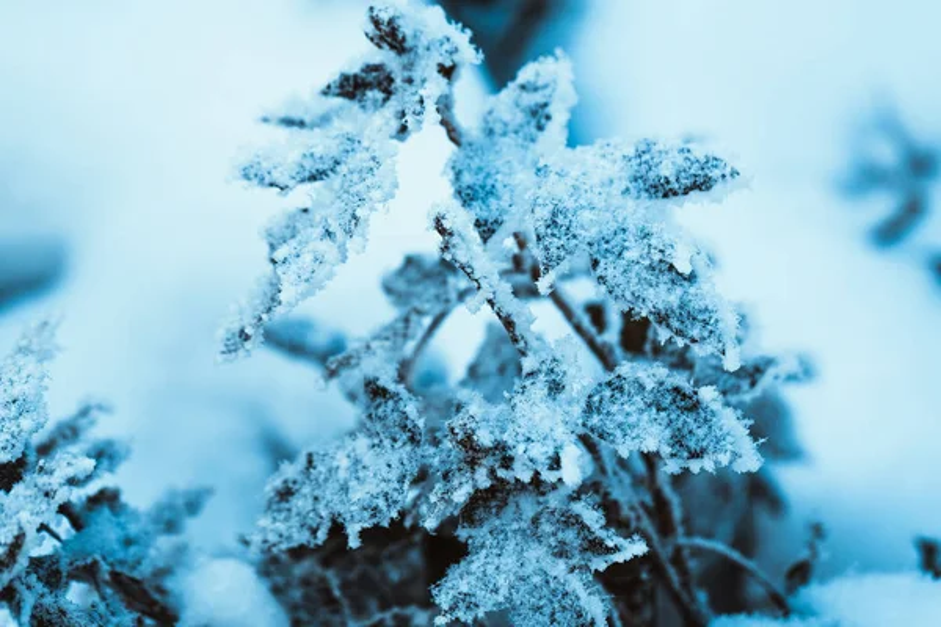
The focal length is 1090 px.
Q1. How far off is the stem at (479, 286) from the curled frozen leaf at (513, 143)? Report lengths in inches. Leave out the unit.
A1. 1.5

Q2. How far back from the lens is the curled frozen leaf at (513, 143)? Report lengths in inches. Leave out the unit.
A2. 7.5

